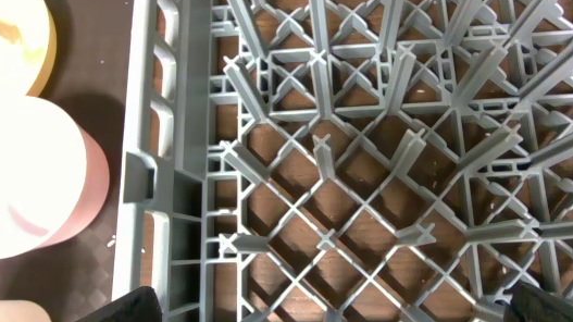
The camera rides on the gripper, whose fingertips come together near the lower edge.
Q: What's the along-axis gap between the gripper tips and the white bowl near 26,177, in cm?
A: 19.7 cm
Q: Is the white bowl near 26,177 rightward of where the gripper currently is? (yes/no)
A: no
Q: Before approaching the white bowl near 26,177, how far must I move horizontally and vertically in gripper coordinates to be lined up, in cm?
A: 25.4 cm to the left, 4.4 cm down
